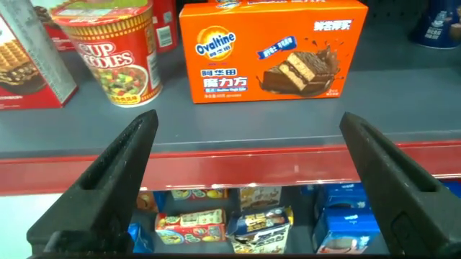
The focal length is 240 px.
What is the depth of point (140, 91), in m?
0.274
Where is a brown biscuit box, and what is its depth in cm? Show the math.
Pixel: (37, 83)
Edges: (38, 19), (38, 108)
Size in the image = 108 − 19 = 89 px
Real size ≈ 10.3 cm
Depth = focal length × real size ÷ size in the image = 240 × 10.3 ÷ 89 = 27.8 cm
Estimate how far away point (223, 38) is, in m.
0.228
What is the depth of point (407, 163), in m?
0.087
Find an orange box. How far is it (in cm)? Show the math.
Pixel: (269, 49)
Edges: (185, 53), (355, 46)
Size in the image = √((355 − 185)² + (53 − 46)²) = 170 px
Real size ≈ 17.0 cm
Depth = focal length × real size ÷ size in the image = 240 × 17.0 ÷ 170 = 24.0 cm
